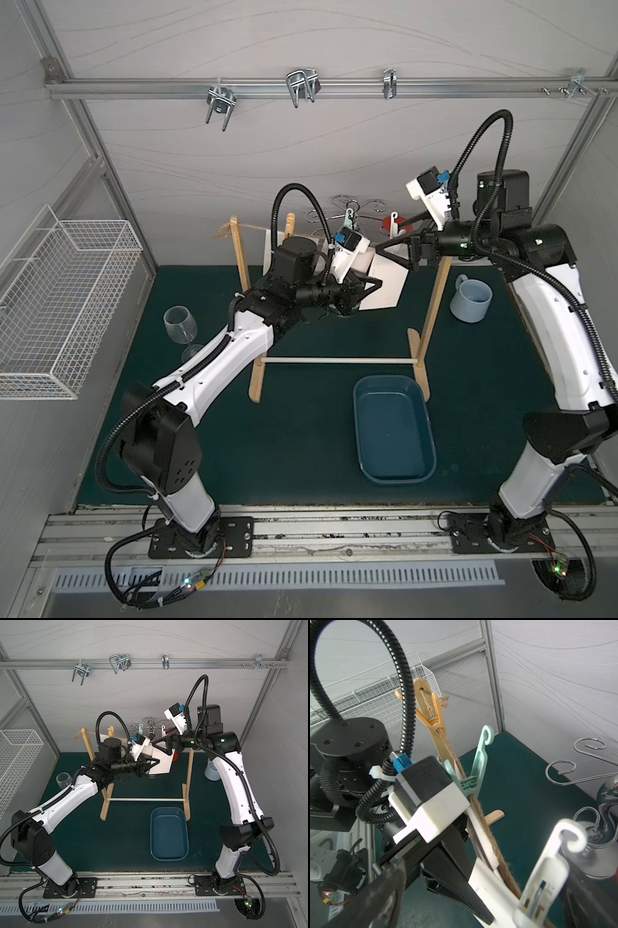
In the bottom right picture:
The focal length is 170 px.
Q: The teal clothespin near (x=476, y=772) — how far ahead of the fingertips along the approach axis? Roughly is fine.
A: 7 cm
Q: What vertical correction in the tool frame aligns the tool tip with the teal clothespin near (x=476, y=772)? Roughly is fine.
A: Up: 2 cm
